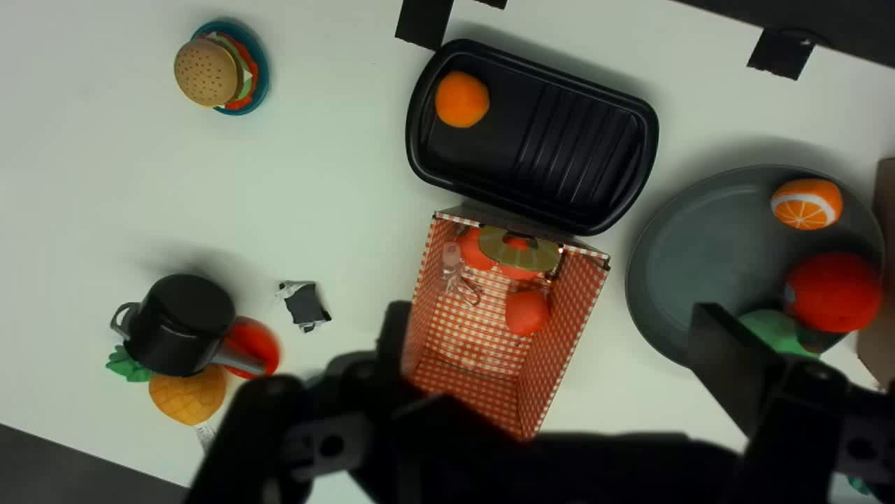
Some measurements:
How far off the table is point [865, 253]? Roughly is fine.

Its height is 1 in.

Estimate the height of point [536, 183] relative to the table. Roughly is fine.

Its height is 0 in.

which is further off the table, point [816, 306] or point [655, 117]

It's point [816, 306].

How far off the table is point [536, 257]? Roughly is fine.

Its height is 5 in.

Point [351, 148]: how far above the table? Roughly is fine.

Its height is 0 in.

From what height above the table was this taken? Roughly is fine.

It's 22 in up.

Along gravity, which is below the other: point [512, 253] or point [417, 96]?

Point [417, 96] is lower.

